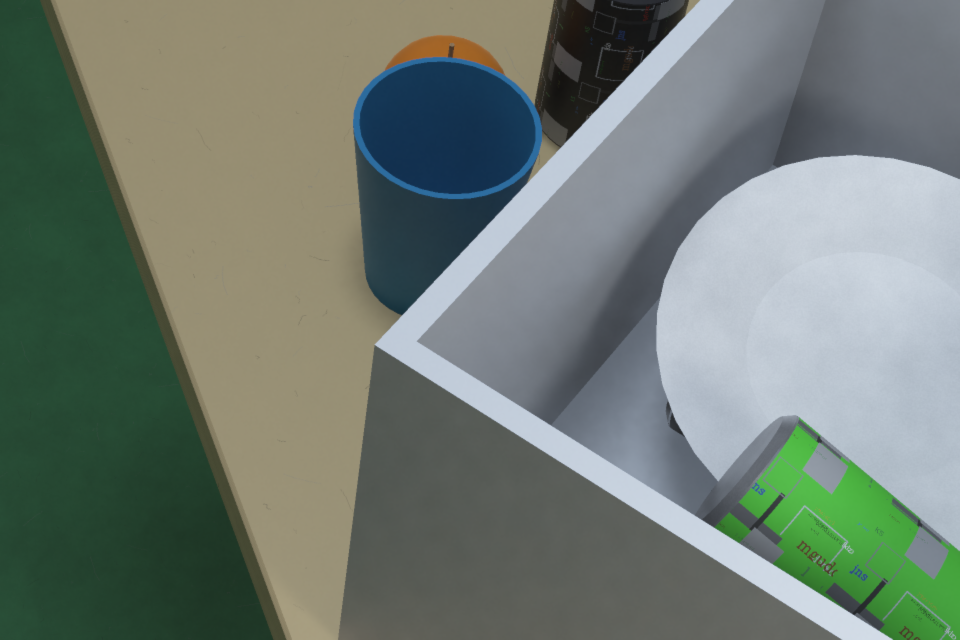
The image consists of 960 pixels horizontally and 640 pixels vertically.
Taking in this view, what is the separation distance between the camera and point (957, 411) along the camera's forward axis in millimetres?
1033

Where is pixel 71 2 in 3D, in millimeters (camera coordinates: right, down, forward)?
(-219, -170, 1240)

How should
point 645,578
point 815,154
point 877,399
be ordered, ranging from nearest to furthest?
point 645,578 → point 877,399 → point 815,154

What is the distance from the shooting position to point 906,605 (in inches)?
36.07

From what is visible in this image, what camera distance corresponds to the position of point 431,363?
0.847m

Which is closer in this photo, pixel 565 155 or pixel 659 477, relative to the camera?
pixel 565 155

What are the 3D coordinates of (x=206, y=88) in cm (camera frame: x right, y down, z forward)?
(-14.3, -12.1, 121.3)

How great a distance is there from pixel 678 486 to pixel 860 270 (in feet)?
0.435

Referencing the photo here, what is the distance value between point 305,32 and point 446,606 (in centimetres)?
41.3

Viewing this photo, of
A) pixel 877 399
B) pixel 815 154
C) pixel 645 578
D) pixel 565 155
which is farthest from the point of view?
pixel 815 154

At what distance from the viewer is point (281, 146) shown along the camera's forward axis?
119.4cm

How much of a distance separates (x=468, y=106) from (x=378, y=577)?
10.21 inches

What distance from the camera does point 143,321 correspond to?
89.96 inches

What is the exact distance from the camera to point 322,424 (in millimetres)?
1092

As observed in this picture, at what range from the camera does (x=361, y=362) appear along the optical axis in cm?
111.7

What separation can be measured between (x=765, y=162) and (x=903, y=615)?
1.144 feet

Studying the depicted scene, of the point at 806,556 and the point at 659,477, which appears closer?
the point at 806,556

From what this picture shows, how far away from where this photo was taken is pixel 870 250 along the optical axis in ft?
3.498

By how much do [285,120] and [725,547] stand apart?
1.551ft

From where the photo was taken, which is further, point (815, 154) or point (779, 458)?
point (815, 154)

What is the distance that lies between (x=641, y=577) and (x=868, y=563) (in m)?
0.119

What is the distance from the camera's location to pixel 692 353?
1.024 m

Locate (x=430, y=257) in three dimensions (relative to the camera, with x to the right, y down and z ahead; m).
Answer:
(-0.023, -0.029, 1.086)
